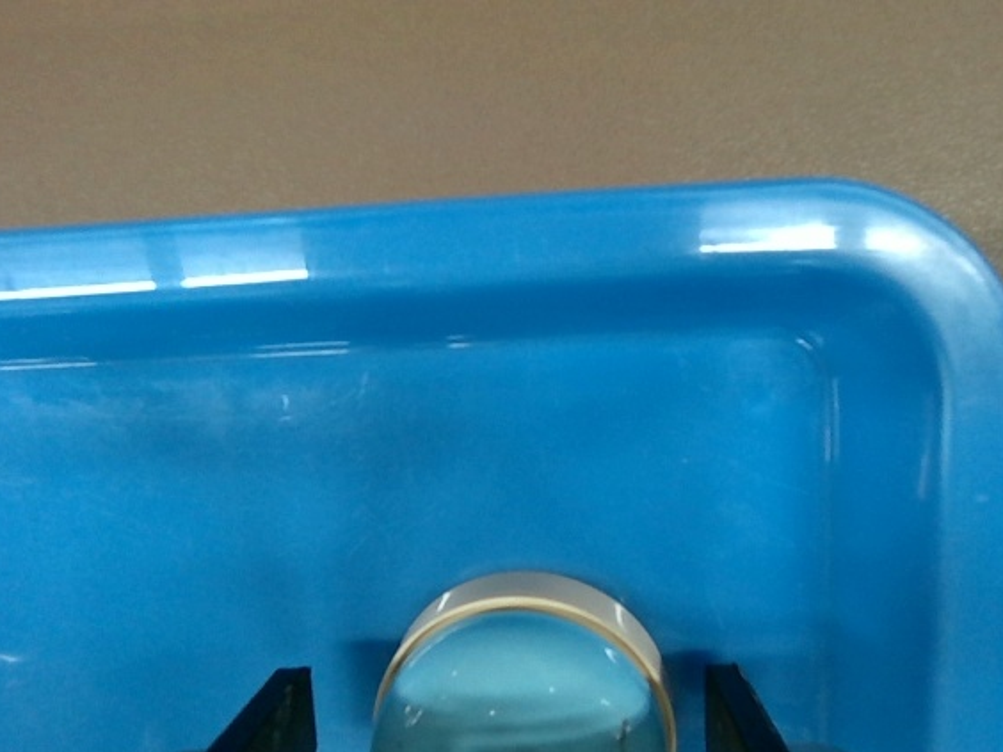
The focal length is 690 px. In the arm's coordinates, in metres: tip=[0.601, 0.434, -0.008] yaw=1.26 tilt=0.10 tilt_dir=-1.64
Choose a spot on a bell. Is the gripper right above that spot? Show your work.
Bell: at (523, 712)
Going straight down, the gripper lands at: (508, 679)
Offset right in the picture ≈ 0.009 m
Offset up in the picture ≈ 0.015 m, ignoring height (the point only appears below the landing spot because of the viewpoint)
Picture right, in the arm's axes = (cos(yaw), sin(yaw)) = (cos(1.26), sin(1.26)) = (0.306, 0.952)
Picture up, in the arm's axes = (-sin(yaw), cos(yaw)) = (-0.952, 0.306)
Move = offset right × picture right + offset up × picture up = 0.009 × (0.306, 0.952) + 0.015 × (-0.952, 0.306) = (-0.012, 0.013) m
Target = tip + move = (0.601, 0.434) + (-0.012, 0.013) = (0.589, 0.447) m
Length of the move = √((-0.012)² + 0.013²) = 0.018 m
Lined up (within 0.02 m)? 0.018 < 0.02, so yes
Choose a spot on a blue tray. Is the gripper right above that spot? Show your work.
Blue tray: at (514, 265)
Going straight down, the gripper lands at: (508, 679)
Offset right in the picture ≈ 0.008 m
Offset up in the picture ≈ 0.093 m
Picture right, in the arm's axes = (cos(yaw), sin(yaw)) = (cos(1.26), sin(1.26)) = (0.306, 0.952)
Picture up, in the arm's axes = (-sin(yaw), cos(yaw)) = (-0.952, 0.306)
Move = offset right × picture right + offset up × picture up = 0.008 × (0.306, 0.952) + 0.093 × (-0.952, 0.306) = (-0.086, 0.036) m
Target = tip + move = (0.601, 0.434) + (-0.086, 0.036) = (0.515, 0.470) m
Length of the move = √((-0.086)² + 0.036²) = 0.093 m
Lined up (within 0.02 m)? 0.093 ≥ 0.02, so no
